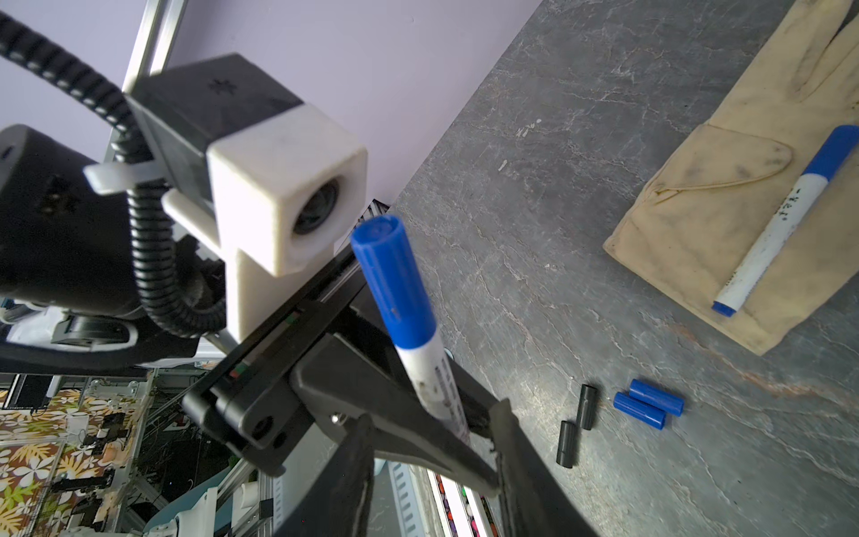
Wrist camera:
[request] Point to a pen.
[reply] (x=429, y=371)
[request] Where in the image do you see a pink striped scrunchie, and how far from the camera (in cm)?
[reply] No pink striped scrunchie in this image.
